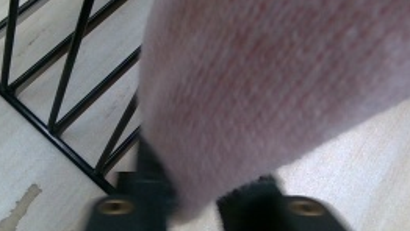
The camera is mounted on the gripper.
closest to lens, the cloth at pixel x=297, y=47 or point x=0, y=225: cloth at pixel x=297, y=47
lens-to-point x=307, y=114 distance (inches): 2.7
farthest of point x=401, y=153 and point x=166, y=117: point x=401, y=153
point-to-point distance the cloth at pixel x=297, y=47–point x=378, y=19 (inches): 0.5
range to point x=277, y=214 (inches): 3.0
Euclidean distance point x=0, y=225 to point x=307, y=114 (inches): 5.8
